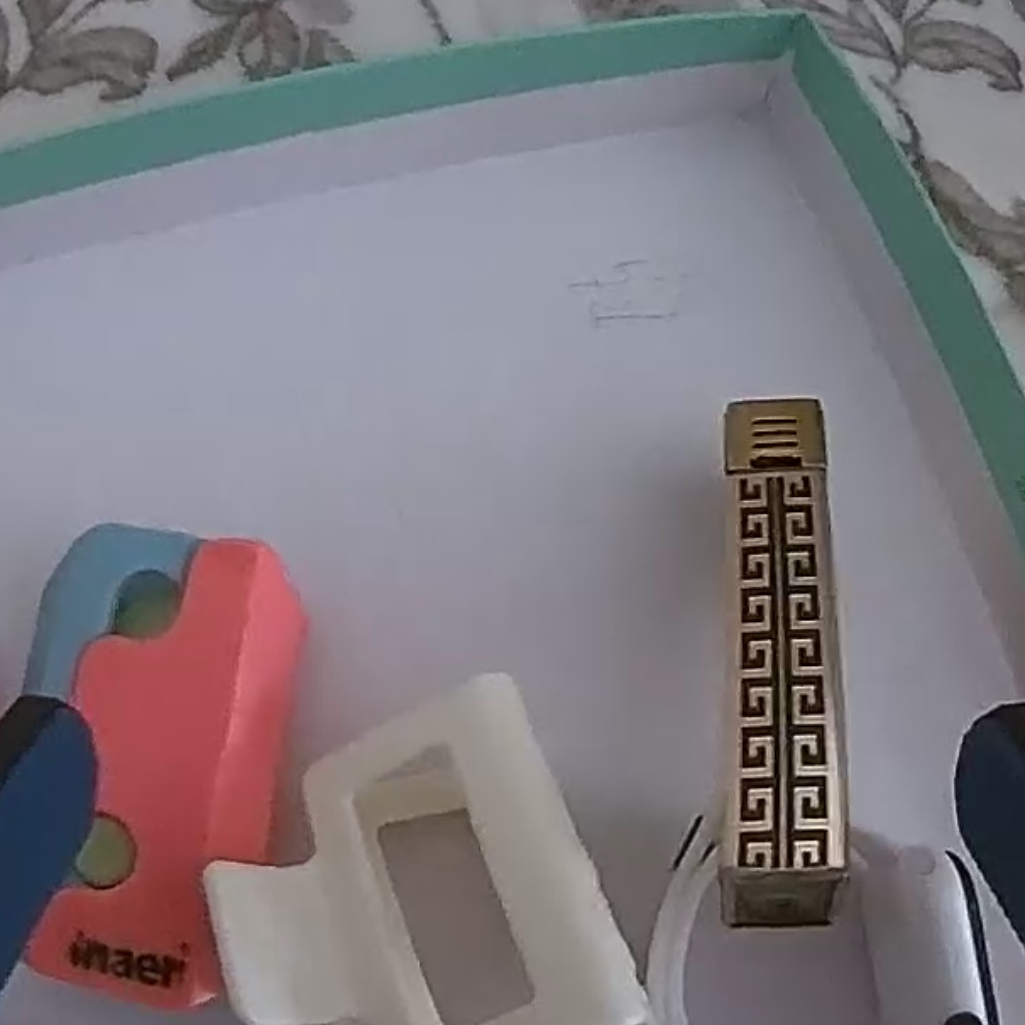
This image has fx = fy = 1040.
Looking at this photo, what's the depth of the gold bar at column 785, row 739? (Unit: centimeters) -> 12.4 cm.
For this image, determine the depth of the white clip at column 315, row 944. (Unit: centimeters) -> 12.0 cm.
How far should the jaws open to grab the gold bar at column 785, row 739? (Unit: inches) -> 0.5 in.
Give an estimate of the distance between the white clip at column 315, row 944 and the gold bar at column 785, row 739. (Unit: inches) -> 2.6 in.
